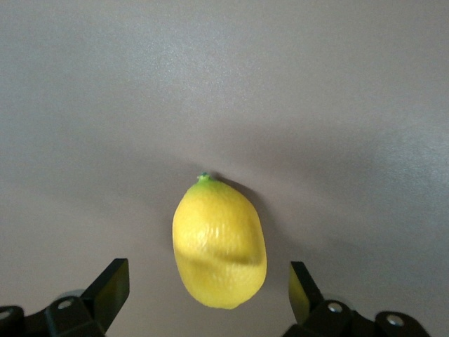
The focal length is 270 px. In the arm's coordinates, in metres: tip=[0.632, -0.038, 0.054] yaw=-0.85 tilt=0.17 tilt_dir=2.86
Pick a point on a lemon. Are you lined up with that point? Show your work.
Lemon: at (219, 241)
Spot straight below the gripper: (209, 274)
Gap right in the picture ≈ 0.007 m
Gap up in the picture ≈ 0.022 m
Picture right, in the arm's axes = (cos(yaw), sin(yaw)) = (cos(-0.85), sin(-0.85)) = (0.660, -0.751)
Picture up, in the arm's axes = (-sin(yaw), cos(yaw)) = (0.751, 0.660)
Move = gap right × picture right + gap up × picture up = 0.007 × (0.660, -0.751) + 0.022 × (0.751, 0.660) = (0.021, 0.009) m
Goal = tip + move = (0.632, -0.038) + (0.021, 0.009) = (0.653, -0.029) m
Length of the move = √(0.021² + 0.009²) = 0.023 m
Lined up (within 0.02 m)? 0.023 ≥ 0.02, so no
